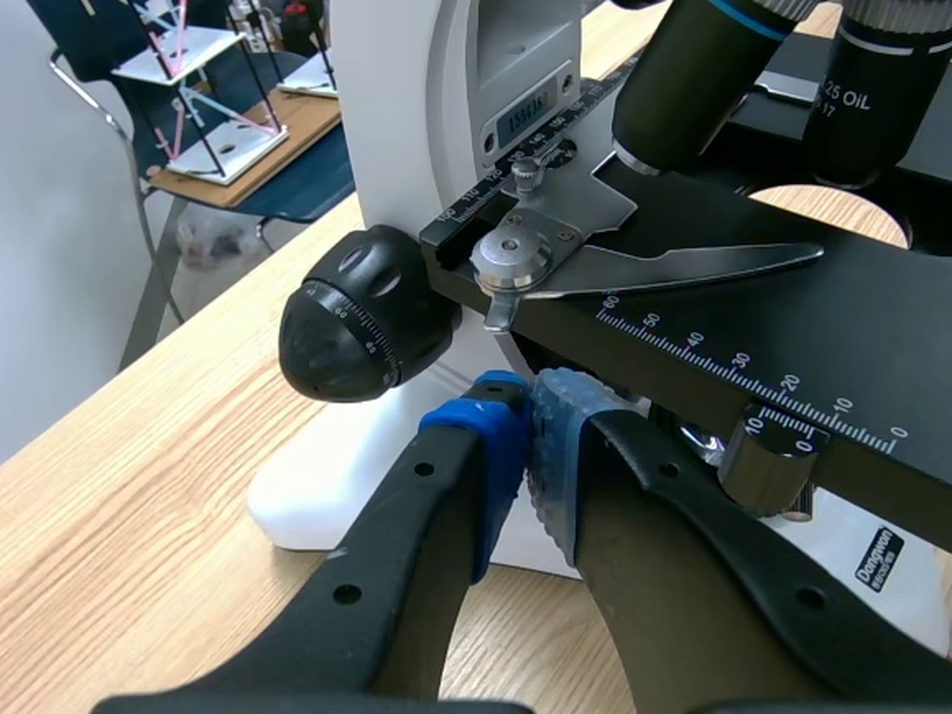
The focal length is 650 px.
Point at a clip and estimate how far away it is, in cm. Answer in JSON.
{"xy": [681, 267], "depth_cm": 14.3}
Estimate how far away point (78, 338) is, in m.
1.234
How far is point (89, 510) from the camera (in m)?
0.350
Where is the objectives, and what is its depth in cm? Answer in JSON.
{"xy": [688, 83], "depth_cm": 12.1}
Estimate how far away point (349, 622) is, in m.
0.066
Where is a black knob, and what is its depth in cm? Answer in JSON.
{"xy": [351, 318], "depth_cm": 20.8}
